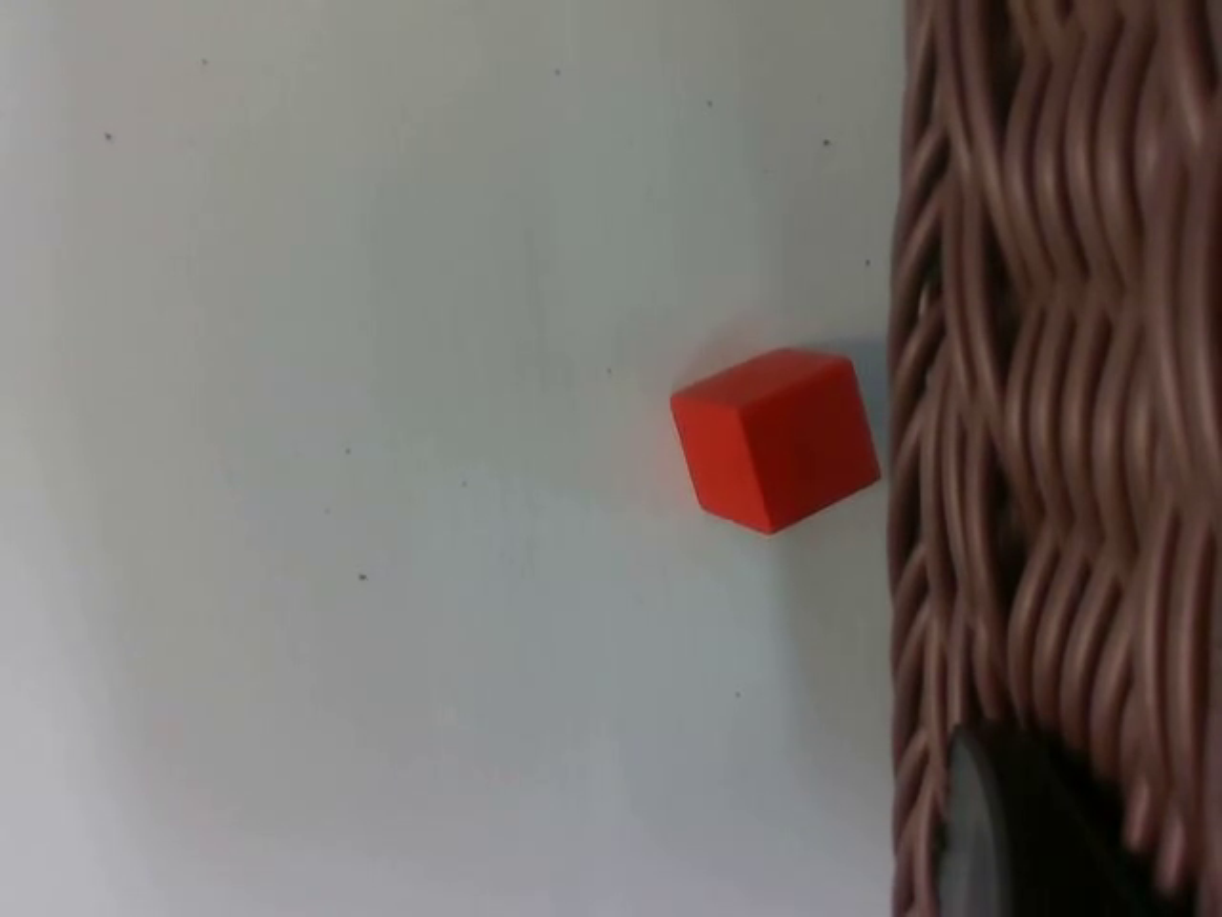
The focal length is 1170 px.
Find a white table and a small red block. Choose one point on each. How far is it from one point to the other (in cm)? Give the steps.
White table: pixel (382, 476), depth: about 23.2 cm
Small red block: pixel (774, 440), depth: about 23.5 cm
Gap in the image plane: about 7.8 cm
Depth gap = 23.5 - 23.2 = 0.3 cm
Distance = sqrt(gap in the image plane^2 + depth gap^2) = sqrt(7.8^2 + 0.3^2) = 7.8 cm
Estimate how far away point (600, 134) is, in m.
0.241
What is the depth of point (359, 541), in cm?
23.2
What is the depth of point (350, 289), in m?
0.224
